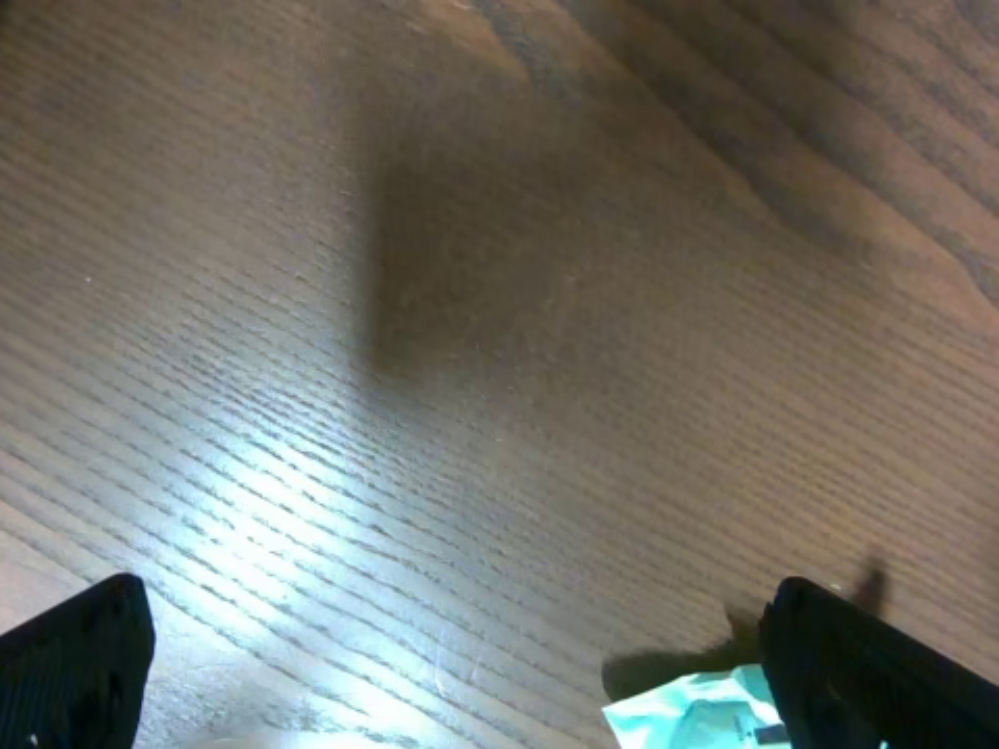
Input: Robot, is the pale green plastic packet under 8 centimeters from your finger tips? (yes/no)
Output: No
